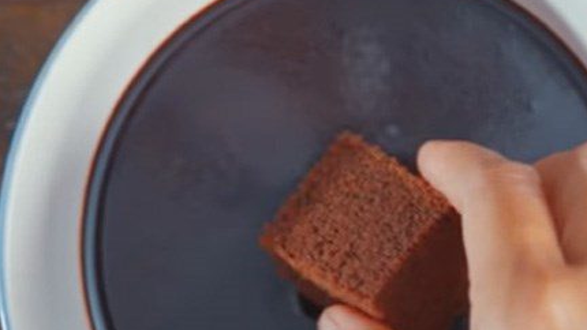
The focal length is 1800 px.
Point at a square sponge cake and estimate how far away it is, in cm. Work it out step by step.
Position in the image: (374, 243)
Opposite edges: (303, 180), (456, 317)
Span in pixels = √((456 - 303)² + (317 - 180)²) = 205 px
Actual span ≈ 6.0 cm
Distance = focal length · actual span / span in pixels = 1800 · 6.0 / 205 = 52.7 cm
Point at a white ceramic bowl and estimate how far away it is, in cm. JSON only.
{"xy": [111, 70], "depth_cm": 53.7}
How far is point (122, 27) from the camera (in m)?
0.53
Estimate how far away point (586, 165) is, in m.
0.48
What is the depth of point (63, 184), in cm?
53.6
